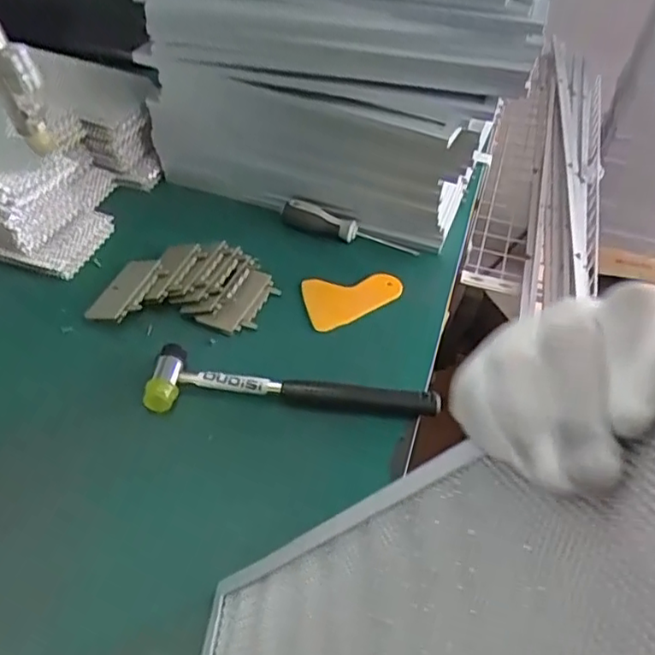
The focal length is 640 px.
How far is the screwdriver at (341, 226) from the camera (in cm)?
69.1
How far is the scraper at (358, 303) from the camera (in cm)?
63.4
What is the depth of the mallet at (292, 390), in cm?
53.9
